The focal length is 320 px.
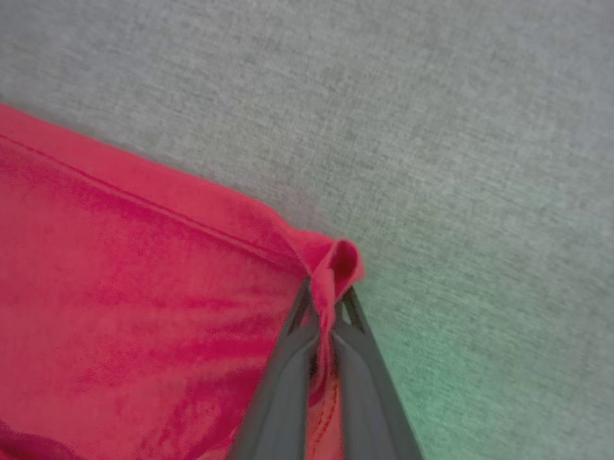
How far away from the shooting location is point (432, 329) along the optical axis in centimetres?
9.9

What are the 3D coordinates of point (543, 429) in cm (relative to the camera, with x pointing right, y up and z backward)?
(7.9, -6.7, -9.9)

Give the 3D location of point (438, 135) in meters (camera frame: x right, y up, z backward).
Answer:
(0.042, 0.030, -0.099)

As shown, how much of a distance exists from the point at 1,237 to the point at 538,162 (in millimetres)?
170

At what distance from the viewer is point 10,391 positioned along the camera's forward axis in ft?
0.309

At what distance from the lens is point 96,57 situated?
0.333ft

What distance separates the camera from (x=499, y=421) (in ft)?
0.325

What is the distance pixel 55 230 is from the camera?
9.4 cm

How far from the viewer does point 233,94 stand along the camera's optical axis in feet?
0.327

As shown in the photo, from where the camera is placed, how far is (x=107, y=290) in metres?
0.094

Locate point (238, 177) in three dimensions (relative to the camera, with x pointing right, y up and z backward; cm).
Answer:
(-2.2, 1.6, -9.9)

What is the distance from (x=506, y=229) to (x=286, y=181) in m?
0.072

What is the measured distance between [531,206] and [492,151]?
22 mm

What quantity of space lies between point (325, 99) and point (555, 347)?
0.110 metres

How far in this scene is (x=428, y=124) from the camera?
0.325ft

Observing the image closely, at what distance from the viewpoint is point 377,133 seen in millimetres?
99

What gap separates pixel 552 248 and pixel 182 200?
0.117 meters

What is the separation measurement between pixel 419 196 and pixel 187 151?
0.244ft
